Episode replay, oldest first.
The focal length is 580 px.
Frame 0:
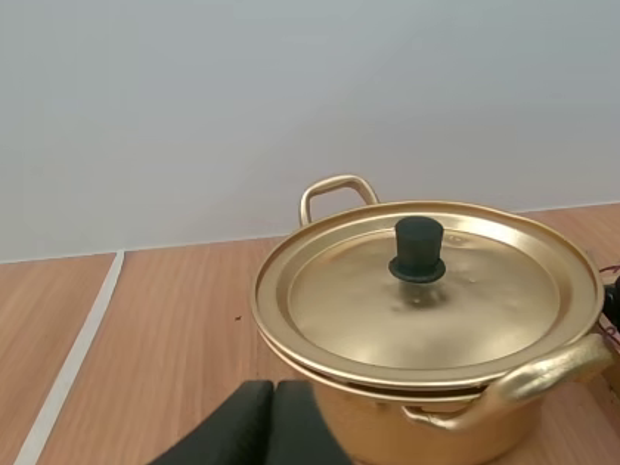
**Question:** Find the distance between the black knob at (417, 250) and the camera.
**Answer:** approx. 27.0 cm

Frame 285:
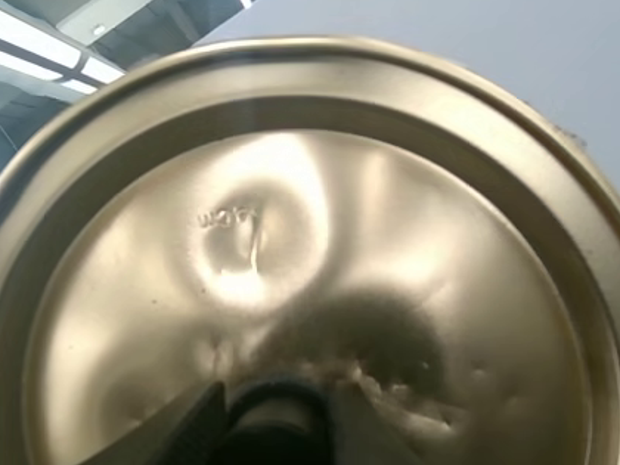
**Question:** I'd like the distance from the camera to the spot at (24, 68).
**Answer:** approx. 188.5 cm

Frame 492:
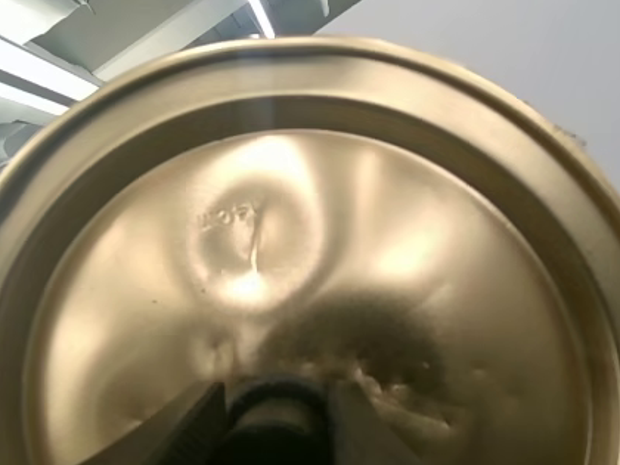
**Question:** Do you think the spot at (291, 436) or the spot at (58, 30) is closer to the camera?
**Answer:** the spot at (291, 436)

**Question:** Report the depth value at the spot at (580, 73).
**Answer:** approx. 30.6 cm

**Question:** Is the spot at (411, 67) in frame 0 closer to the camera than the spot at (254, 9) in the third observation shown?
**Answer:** yep

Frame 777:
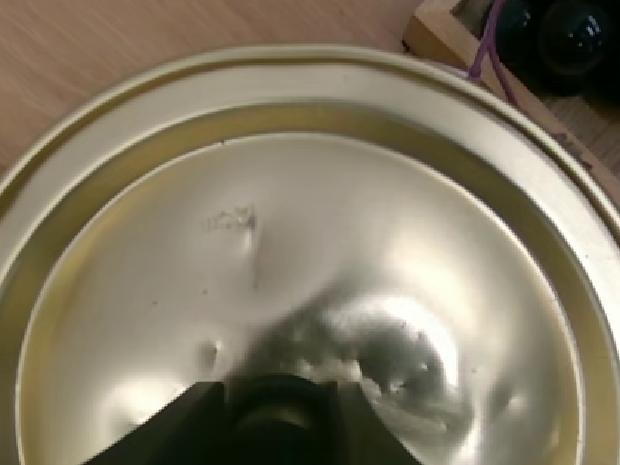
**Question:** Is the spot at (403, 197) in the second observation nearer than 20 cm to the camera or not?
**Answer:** yep

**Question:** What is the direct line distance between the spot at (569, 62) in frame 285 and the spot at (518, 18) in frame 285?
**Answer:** approx. 3.6 cm

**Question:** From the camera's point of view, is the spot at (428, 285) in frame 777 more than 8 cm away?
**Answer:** yep

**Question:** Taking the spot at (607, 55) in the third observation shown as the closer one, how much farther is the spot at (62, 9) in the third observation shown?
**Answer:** approx. 164.2 cm

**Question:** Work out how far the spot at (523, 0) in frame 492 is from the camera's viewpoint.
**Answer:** approx. 31.1 cm

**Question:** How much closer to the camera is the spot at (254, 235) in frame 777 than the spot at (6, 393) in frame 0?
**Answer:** 22.1 cm

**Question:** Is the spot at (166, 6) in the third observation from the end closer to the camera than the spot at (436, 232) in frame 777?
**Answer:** nope

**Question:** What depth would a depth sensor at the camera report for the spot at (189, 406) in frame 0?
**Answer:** approx. 32.4 cm

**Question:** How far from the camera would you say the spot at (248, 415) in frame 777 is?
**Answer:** approx. 11.2 cm

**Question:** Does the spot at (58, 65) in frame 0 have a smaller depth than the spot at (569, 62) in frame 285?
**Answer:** nope

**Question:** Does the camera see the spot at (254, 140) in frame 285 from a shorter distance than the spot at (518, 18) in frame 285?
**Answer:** yep

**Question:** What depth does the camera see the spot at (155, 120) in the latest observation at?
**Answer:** approx. 13.0 cm

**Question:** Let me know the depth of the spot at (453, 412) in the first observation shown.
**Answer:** approx. 21.9 cm

